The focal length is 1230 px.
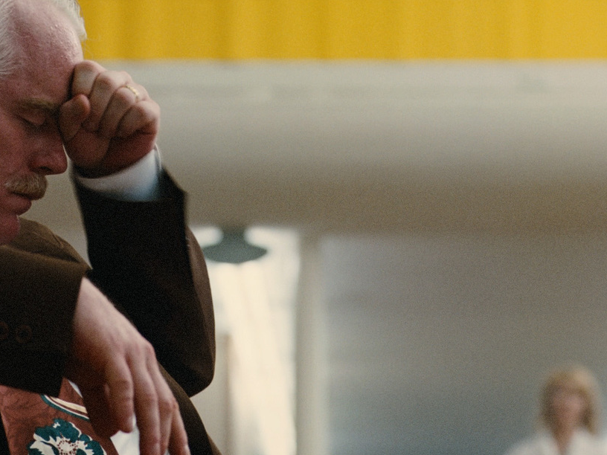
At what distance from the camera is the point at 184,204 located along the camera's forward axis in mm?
1146

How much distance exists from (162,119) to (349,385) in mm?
8502

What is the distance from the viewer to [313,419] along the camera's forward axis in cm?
718

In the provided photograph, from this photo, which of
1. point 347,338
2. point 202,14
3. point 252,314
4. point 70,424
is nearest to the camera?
point 70,424

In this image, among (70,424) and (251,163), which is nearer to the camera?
(70,424)

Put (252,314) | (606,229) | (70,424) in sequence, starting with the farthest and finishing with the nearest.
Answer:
(252,314), (606,229), (70,424)

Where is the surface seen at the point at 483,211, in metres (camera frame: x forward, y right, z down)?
(6.62, 0.96, -0.09)

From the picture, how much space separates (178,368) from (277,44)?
15.2 ft

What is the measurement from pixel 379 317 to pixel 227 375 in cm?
374

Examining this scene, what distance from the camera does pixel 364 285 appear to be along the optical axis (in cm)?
941

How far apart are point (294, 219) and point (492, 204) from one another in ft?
3.51

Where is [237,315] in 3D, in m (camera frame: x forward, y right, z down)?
(8.78, -0.47, 0.63)

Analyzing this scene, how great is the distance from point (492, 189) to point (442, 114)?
621mm

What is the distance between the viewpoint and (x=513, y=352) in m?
12.6

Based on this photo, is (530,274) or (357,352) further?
(357,352)

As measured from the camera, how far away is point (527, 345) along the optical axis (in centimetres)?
1253

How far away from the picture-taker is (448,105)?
583cm

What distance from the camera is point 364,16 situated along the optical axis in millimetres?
5636

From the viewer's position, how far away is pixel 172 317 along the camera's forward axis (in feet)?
3.85

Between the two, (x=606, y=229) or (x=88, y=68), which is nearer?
(x=88, y=68)

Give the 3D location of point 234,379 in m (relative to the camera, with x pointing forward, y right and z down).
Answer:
(8.15, -0.46, 1.01)

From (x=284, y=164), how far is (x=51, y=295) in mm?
5370

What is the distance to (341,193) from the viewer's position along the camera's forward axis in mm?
6403
